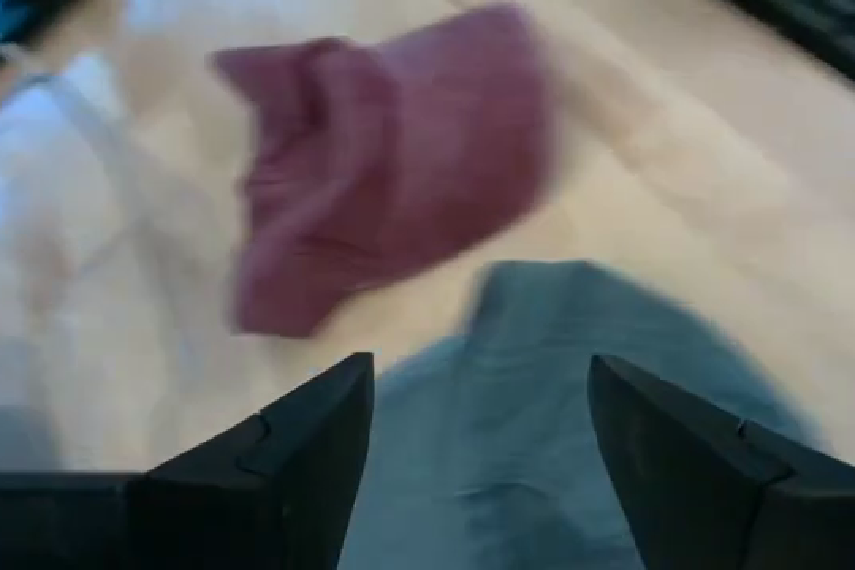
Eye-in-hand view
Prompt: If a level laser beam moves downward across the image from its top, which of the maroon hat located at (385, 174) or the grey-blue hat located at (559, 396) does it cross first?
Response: the maroon hat

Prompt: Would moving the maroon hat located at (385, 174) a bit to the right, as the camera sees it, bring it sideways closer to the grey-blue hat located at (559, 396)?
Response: yes

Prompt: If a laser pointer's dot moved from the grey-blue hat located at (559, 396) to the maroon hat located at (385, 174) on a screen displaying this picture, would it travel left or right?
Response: left

